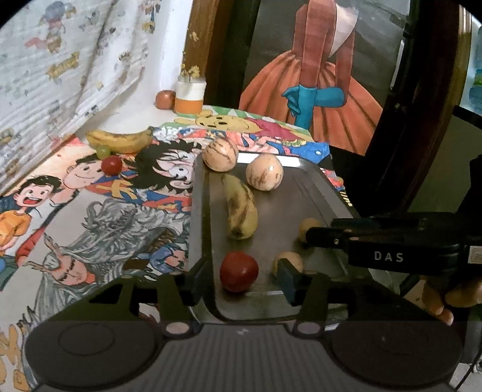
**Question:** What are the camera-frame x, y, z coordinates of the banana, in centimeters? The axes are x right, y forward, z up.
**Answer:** (-0.2, 21.9, 0.0)

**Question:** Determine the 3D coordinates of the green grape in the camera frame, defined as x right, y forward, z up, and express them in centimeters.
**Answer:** (-22.1, 29.5, 9.0)

